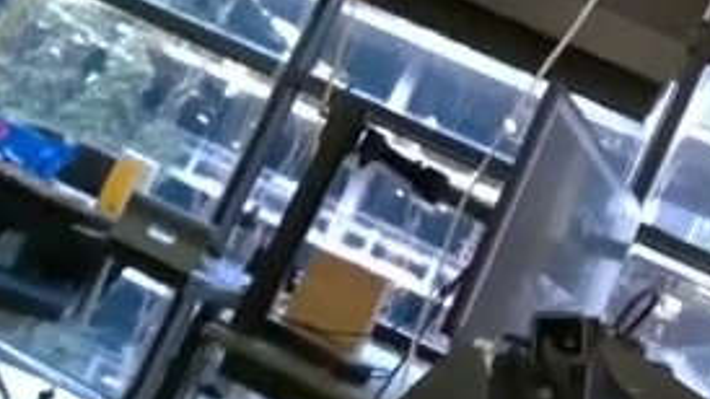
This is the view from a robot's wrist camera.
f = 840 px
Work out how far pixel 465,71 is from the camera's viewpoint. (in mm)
3559 millimeters
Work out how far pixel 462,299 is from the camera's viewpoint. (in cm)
111.1 centimeters
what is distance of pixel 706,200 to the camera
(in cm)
340.1 centimeters
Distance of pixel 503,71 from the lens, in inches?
138.8 inches
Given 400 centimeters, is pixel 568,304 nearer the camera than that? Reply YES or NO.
YES
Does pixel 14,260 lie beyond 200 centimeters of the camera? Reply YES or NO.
YES
